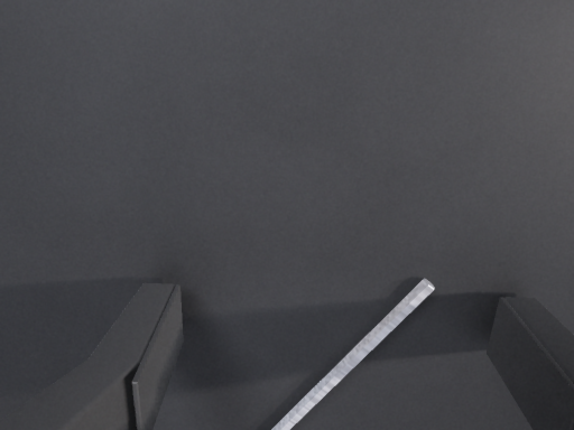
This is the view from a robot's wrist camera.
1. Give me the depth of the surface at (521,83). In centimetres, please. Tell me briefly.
It's roughly 9.5 centimeters from the lens.
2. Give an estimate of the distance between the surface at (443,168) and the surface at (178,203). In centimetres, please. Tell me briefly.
6.0 centimeters
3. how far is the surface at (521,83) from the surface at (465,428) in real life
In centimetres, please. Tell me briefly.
Close to 9.3 centimeters.
